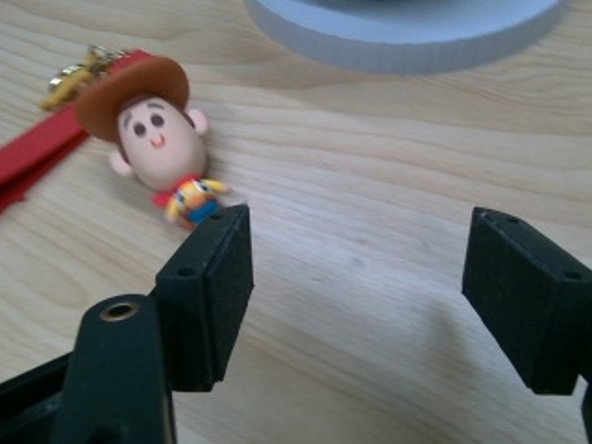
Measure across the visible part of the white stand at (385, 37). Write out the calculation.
Physical size ~ 11.6 cm
Opposite edges: (272, 37), (537, 37)
Size in the image = 537 - 272 = 265 px
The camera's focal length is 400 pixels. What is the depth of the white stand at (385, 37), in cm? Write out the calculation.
Depth = focal length * physical size / size in the image = 400 * 11.6 / 265 = 17.5 cm
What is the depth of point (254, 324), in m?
0.120
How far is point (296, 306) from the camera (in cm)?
12.3
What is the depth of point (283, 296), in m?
0.124
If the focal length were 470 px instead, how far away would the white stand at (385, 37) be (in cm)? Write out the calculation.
Depth = focal length * physical size / size in the image = 470 * 11.6 / 265 = 20.6 cm
